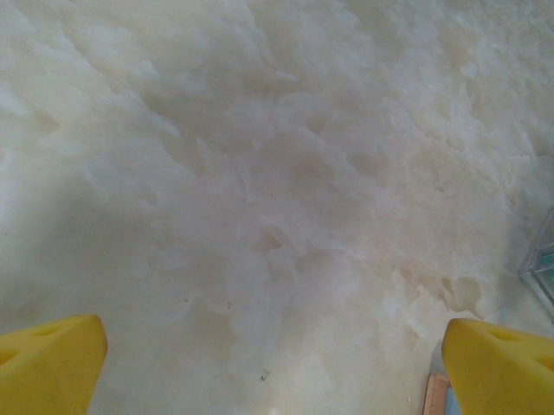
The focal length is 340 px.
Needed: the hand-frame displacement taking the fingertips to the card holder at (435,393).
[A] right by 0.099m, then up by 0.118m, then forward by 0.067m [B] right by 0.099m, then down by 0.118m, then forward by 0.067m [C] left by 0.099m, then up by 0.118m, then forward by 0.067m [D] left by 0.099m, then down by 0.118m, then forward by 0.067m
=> [B]
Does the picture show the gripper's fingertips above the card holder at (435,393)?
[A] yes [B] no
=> [A]
